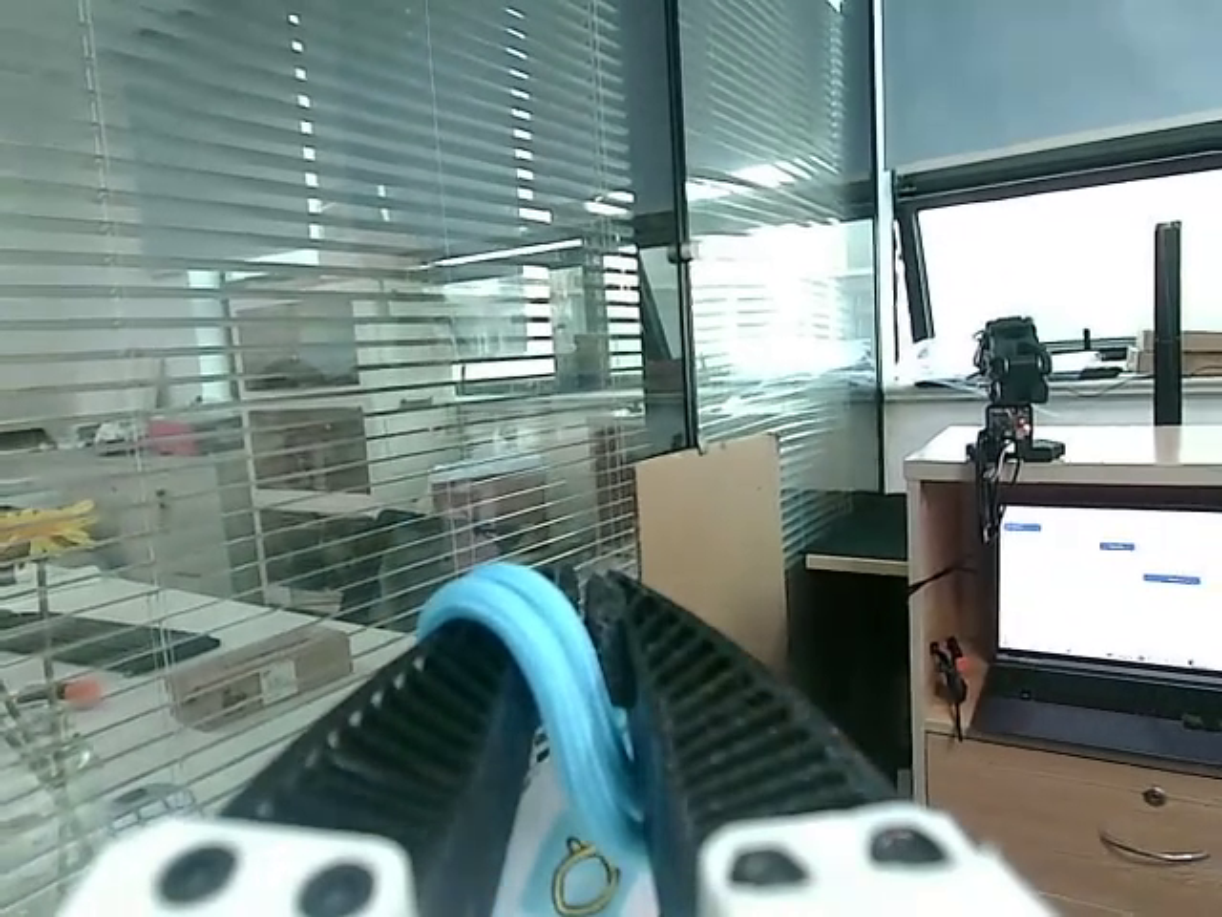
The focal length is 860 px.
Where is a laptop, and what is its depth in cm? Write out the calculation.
Location: (1106, 610)
Endpoints: (1096, 749), (1103, 506)
Apparent size = √((1103 - 1096)² + (749 - 506)²) = 243 px
True size ≈ 36.0 cm
Distance = focal length × true size / apparent size = 860 × 36.0 / 243 = 127.4 cm
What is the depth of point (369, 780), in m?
0.089
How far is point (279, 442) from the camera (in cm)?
81.2
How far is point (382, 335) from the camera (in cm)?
91.6
